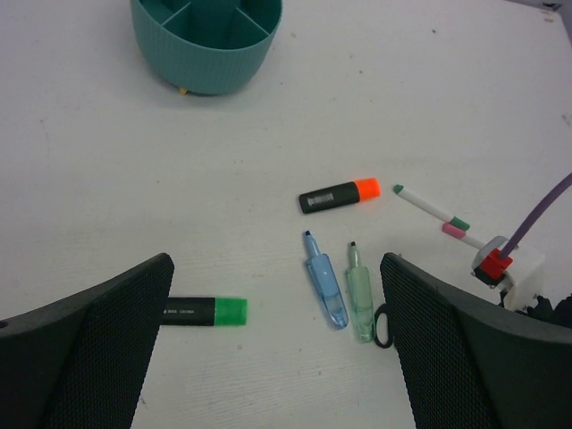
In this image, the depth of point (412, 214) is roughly 0.465 m.
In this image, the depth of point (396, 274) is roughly 0.129 m.
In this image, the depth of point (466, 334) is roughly 0.082 m.
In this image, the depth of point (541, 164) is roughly 0.584 m.
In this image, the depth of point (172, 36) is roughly 0.313 m.
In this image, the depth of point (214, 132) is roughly 0.402 m.
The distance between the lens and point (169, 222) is 0.360 m.
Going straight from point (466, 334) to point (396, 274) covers 0.047 m.
